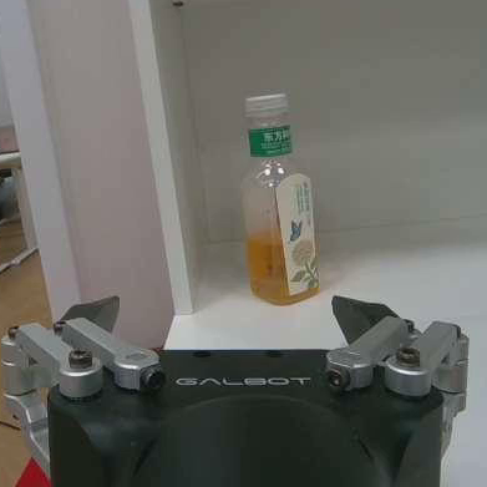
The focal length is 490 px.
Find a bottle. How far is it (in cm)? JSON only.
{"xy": [277, 193], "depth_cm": 45.9}
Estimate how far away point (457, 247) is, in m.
0.579
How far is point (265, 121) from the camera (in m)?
0.462
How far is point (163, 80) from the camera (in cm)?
47.0
